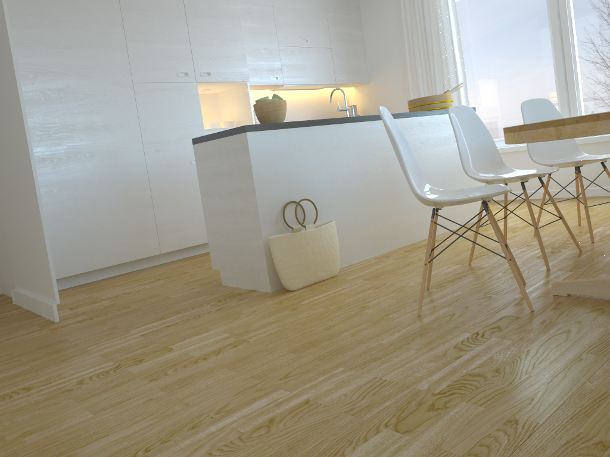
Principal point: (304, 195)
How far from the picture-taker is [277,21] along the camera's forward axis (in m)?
5.69

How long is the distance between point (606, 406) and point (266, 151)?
2.10 meters

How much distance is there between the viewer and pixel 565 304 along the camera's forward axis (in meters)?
2.09

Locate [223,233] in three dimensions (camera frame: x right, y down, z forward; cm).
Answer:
(-51, 24, 326)

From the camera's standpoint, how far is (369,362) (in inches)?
70.8

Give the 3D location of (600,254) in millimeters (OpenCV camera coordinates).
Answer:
(1554, 311, 2770)

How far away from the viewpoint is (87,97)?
413cm

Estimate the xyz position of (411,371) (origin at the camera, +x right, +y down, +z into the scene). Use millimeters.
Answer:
(339, 561, 1680)

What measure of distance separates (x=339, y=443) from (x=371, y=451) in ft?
0.30

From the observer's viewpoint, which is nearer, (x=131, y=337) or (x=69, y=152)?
(x=131, y=337)

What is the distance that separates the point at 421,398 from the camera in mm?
1490

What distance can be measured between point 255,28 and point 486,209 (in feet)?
13.1

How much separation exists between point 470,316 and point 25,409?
167 centimetres

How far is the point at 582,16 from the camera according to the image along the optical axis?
4785mm

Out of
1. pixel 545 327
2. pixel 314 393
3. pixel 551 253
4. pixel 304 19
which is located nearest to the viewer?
pixel 314 393

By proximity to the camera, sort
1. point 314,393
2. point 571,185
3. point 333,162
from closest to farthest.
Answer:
point 314,393, point 333,162, point 571,185

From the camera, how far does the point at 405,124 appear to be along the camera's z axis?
384 centimetres

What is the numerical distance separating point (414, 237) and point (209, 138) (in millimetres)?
1656

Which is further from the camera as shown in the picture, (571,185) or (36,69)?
(571,185)

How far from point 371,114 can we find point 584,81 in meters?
2.51

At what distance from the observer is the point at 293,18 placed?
5.84m

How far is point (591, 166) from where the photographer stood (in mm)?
4835

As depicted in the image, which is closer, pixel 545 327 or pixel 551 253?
pixel 545 327
